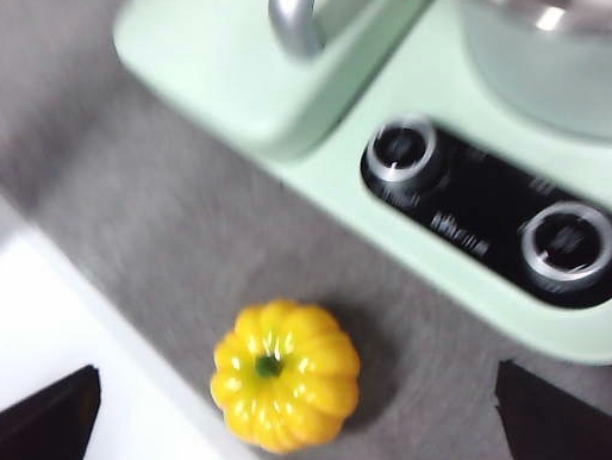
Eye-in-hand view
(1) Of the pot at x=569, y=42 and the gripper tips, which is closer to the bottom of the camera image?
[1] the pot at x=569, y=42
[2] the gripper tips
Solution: 2
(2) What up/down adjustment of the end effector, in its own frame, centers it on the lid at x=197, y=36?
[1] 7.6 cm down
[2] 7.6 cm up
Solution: 2
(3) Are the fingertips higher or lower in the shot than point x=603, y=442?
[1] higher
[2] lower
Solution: 1
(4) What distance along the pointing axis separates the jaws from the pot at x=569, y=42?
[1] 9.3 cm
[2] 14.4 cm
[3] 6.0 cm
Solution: 1
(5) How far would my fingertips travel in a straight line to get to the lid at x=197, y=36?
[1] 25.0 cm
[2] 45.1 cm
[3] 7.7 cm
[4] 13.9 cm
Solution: 1
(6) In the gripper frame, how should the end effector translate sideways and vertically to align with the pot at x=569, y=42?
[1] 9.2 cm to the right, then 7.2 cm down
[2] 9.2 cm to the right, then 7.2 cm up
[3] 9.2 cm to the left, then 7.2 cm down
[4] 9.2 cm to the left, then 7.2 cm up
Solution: 2
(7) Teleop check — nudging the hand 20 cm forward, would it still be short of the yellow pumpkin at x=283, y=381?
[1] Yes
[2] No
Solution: 2
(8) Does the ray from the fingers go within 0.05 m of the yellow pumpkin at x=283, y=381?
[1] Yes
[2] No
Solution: 2
